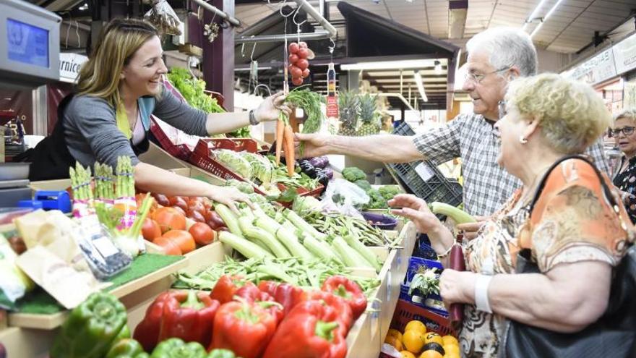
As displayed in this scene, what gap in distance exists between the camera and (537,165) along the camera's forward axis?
1.81m

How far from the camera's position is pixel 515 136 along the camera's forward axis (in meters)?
1.83

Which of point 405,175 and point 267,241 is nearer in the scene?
point 267,241

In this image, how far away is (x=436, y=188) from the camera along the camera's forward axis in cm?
542

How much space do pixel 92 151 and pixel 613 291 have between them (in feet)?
8.22

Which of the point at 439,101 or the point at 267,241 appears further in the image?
the point at 439,101

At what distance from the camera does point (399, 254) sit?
10.7ft

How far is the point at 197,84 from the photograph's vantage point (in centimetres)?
522

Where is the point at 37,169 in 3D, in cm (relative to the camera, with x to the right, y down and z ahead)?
(-152, -5, 287)

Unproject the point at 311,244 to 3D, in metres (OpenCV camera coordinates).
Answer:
(-0.03, 0.33, 2.69)

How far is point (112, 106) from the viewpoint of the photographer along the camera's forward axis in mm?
2777

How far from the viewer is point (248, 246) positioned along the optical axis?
256 centimetres

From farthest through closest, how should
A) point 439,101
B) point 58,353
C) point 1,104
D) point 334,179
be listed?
point 439,101 → point 1,104 → point 334,179 → point 58,353

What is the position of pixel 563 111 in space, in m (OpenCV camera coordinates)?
(0.80, -0.22, 1.73)

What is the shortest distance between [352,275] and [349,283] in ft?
1.62

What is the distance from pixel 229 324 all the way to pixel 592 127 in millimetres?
1319

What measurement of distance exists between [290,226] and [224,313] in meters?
1.51

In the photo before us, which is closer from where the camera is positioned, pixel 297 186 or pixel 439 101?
pixel 297 186

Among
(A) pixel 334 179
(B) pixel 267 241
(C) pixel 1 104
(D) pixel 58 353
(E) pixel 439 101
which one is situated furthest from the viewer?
(E) pixel 439 101

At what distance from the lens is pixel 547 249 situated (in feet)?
5.27

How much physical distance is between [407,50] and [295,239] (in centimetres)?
879

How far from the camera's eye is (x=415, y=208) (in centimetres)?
279

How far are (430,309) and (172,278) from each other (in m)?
1.97
